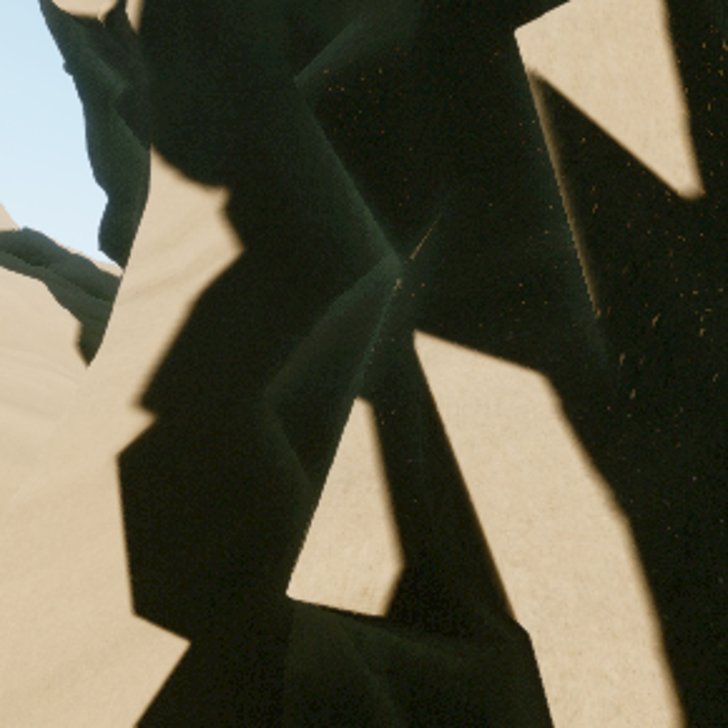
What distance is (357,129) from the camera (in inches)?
109

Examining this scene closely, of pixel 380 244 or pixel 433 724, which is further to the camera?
pixel 380 244

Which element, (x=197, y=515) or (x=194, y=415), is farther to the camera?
(x=194, y=415)

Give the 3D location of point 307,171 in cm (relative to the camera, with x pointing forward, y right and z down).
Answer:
(688, -47, -159)

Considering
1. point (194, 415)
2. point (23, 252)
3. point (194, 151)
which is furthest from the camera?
point (23, 252)

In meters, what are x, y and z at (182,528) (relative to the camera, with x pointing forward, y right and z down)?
(4.84, -1.10, 1.01)

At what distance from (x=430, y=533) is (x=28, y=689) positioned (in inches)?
131

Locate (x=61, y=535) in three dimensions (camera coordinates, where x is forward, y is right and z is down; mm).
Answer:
(4859, -1829, 1055)

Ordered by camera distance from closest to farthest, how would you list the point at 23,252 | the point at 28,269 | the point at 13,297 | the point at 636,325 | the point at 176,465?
the point at 636,325 → the point at 176,465 → the point at 13,297 → the point at 28,269 → the point at 23,252

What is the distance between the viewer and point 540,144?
8.38ft

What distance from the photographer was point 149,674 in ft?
13.6

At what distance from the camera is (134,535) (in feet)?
15.8

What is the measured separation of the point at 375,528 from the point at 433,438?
0.23 meters

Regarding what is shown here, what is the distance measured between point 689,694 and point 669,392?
662mm

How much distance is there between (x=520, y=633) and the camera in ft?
4.38

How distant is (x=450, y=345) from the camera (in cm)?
178

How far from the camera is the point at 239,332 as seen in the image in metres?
6.12

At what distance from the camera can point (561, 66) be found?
139cm

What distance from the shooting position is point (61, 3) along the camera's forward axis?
10.4 m

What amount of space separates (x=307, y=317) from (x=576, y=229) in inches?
185

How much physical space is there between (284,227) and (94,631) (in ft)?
12.3

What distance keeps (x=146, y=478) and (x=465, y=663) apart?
3223 millimetres

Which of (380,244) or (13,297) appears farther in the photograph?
(13,297)
